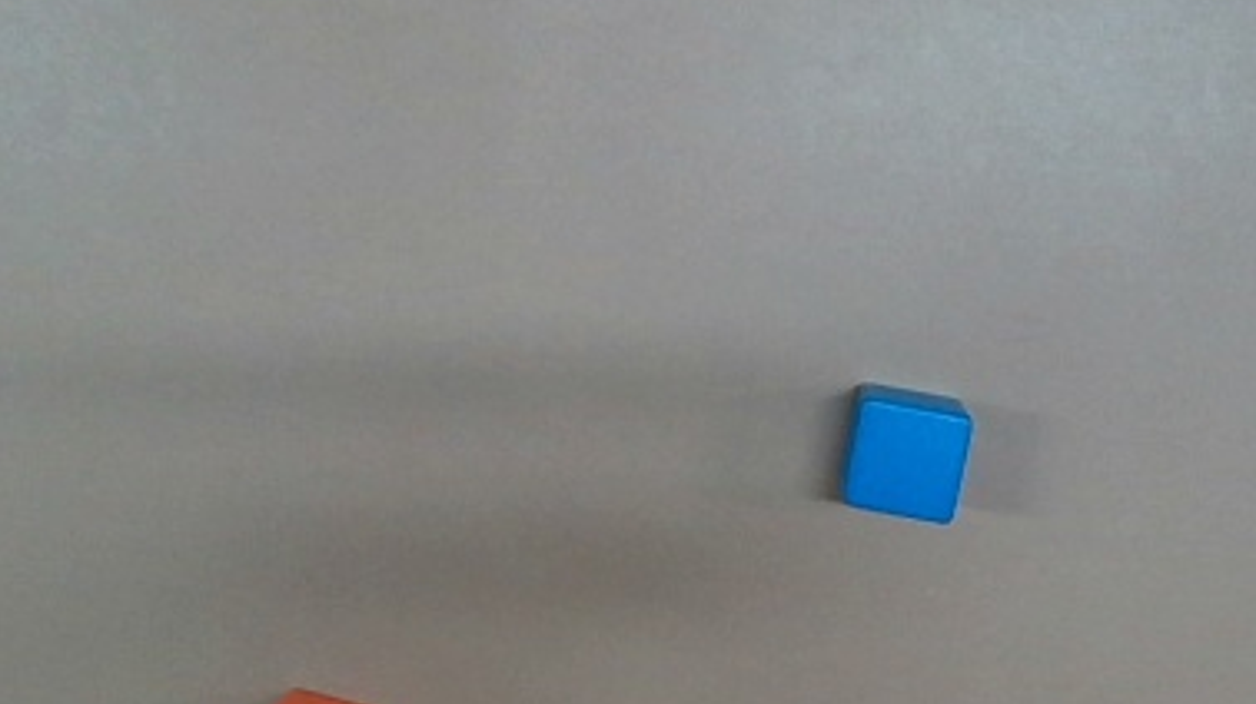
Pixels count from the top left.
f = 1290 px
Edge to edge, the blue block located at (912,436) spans 5 cm.
